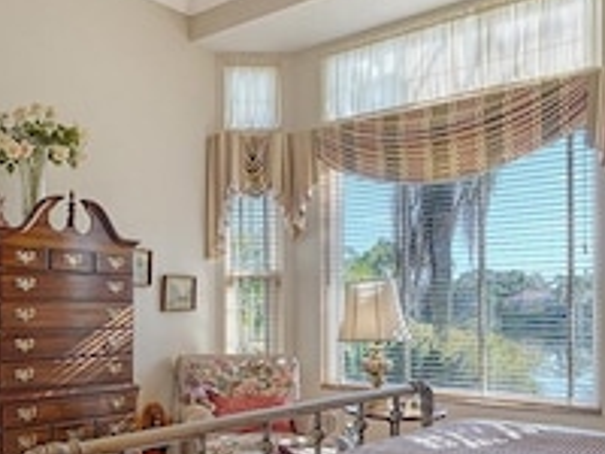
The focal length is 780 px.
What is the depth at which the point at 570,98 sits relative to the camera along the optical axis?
4.80 m

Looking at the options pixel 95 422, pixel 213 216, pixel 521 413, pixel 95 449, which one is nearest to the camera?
pixel 95 449

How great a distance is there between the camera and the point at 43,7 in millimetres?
4748

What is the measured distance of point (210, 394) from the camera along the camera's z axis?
5.11 metres

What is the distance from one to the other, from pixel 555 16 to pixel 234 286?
2679mm

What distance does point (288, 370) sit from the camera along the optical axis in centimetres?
523

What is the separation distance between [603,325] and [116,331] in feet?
8.86

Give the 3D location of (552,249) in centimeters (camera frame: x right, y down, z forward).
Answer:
(139, 17, 497)

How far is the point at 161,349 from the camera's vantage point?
212 inches

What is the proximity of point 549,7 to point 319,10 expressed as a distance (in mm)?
1323

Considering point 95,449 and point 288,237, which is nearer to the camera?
point 95,449

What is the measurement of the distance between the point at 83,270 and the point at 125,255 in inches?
13.4

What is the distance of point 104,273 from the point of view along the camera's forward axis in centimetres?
436

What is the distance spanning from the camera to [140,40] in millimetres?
5443

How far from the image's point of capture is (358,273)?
565 cm

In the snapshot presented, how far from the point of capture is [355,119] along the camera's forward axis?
5605mm

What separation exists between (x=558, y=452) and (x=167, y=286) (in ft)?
11.5

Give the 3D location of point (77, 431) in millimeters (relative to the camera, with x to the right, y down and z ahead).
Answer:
(-1233, 1113, 3992)

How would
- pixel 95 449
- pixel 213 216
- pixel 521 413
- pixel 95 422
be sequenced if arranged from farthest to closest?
pixel 213 216 → pixel 521 413 → pixel 95 422 → pixel 95 449

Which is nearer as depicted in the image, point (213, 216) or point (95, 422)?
point (95, 422)

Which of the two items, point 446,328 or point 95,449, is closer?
point 95,449

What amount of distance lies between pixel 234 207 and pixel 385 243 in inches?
45.0

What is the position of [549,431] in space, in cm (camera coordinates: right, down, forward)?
(77, 68, 270)
